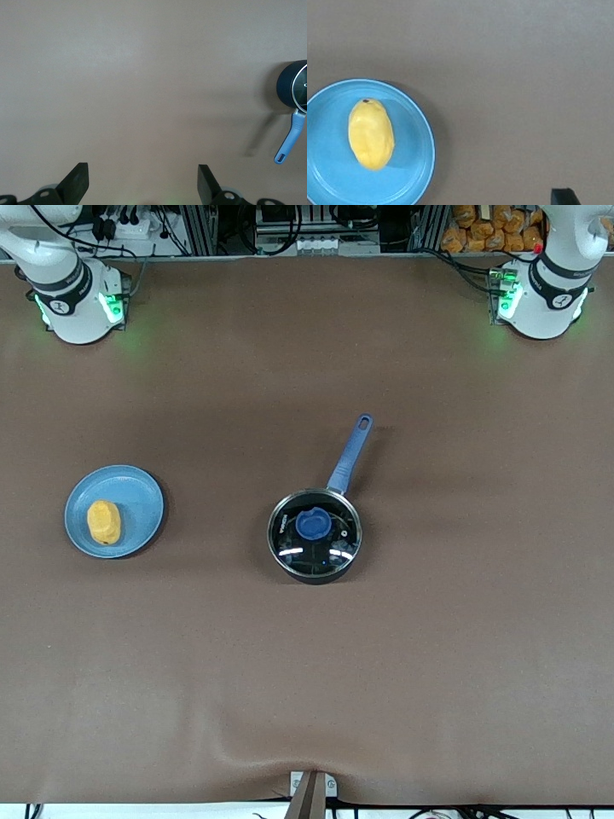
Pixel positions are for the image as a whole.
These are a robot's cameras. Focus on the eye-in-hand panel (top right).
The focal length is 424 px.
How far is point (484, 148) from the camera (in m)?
0.57
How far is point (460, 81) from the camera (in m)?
0.57
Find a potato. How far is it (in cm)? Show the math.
Position in the image: (371, 133)
Edges: (366, 98), (375, 170)
Size in pixels = sqrt((375 - 366)^2 + (170 - 98)^2) = 73 px
Physical size: about 9.0 cm
Distance = focal length * physical size / size in pixels = 424 * 9.0 / 73 = 52.3 cm
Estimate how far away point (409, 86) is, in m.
0.58
